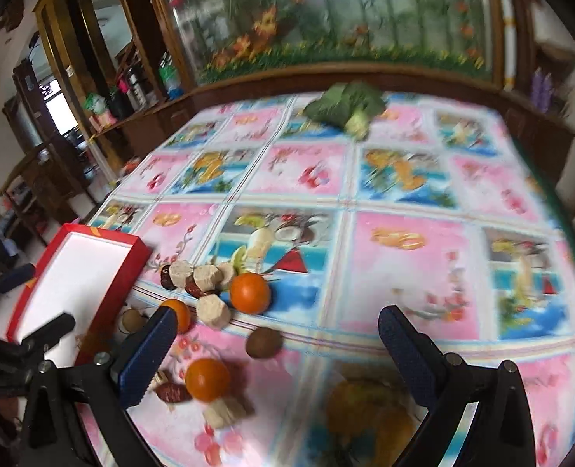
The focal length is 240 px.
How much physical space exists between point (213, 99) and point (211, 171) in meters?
1.160

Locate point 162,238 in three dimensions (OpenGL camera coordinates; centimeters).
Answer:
(-16.1, -0.6, -27.8)

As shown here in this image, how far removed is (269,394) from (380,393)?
0.262 ft

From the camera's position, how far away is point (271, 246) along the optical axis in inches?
9.34

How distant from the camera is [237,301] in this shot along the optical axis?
177 mm

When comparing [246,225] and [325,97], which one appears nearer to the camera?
[246,225]

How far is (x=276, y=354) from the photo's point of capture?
0.537 ft

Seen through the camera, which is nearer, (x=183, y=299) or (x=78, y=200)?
(x=183, y=299)

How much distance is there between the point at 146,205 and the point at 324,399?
366 millimetres

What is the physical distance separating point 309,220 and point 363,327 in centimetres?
12.5

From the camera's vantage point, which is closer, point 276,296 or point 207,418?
point 207,418

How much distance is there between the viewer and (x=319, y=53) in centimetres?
97.7

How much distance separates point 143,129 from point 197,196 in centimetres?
144.6

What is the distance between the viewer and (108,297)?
7.68 inches

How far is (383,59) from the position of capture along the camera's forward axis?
888 mm

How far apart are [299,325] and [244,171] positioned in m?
0.244

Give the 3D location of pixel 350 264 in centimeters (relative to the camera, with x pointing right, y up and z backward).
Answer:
(5.6, -2.7, -20.6)

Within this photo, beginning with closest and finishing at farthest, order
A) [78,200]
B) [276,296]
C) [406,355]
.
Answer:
[406,355], [276,296], [78,200]

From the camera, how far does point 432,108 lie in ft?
1.219

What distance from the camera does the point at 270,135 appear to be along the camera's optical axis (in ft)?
1.367

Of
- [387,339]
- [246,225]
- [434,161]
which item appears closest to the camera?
[387,339]

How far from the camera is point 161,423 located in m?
0.127

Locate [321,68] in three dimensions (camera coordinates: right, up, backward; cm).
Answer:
(17.5, 81.1, -96.4)
